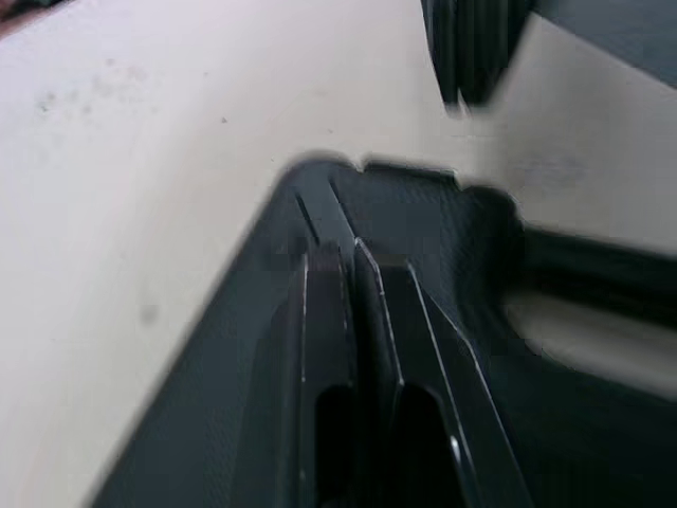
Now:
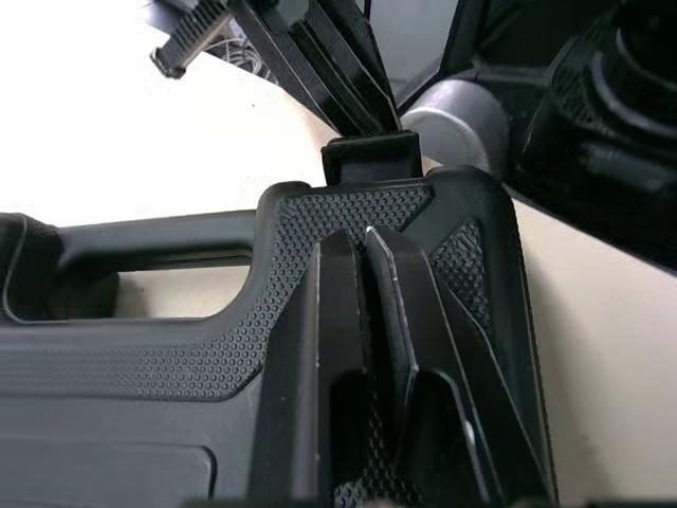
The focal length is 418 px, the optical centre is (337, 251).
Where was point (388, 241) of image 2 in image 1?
on the gripper
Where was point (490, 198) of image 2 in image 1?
moved
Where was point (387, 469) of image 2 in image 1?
on the gripper
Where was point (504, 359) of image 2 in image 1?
on the gripper
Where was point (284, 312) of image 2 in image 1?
on the gripper
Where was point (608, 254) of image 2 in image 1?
out of view
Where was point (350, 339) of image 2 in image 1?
on the gripper
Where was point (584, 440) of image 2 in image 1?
out of view
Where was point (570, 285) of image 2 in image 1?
out of view
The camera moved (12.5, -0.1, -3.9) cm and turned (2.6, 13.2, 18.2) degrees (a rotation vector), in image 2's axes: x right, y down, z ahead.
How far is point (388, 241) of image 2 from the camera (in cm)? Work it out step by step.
Match in image 1: it moves with the camera, so can't triangulate
Depth ≈ 9.0 cm
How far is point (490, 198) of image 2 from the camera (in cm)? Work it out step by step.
Match in image 1: it moved, so can't triangulate
Depth ≈ 10.6 cm
